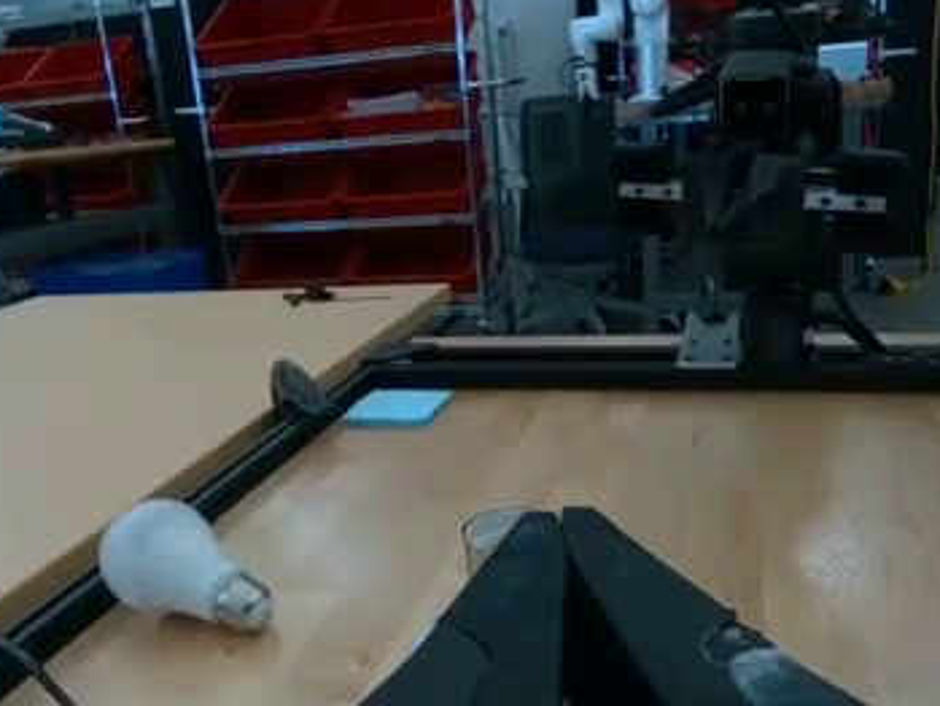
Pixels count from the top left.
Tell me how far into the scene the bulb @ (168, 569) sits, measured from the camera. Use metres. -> 0.437 metres
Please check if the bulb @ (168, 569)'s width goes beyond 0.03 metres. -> yes
